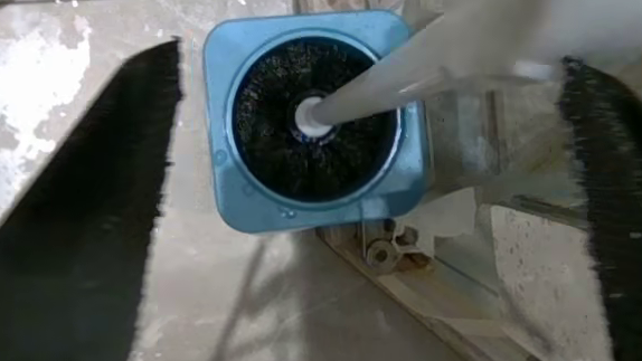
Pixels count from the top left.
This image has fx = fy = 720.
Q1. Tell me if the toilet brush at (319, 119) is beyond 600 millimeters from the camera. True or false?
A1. False

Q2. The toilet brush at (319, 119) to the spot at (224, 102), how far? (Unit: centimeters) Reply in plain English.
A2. The distance separating the toilet brush at (319, 119) and the spot at (224, 102) is roughly 4.5 centimeters.

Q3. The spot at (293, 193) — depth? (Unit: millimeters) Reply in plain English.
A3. The z-distance from the camera to the spot at (293, 193) is 341 millimeters.

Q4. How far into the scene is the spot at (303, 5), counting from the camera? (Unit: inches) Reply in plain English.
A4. Measured from the camera, the spot at (303, 5) is 19.1 inches away.

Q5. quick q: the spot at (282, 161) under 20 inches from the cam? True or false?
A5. True

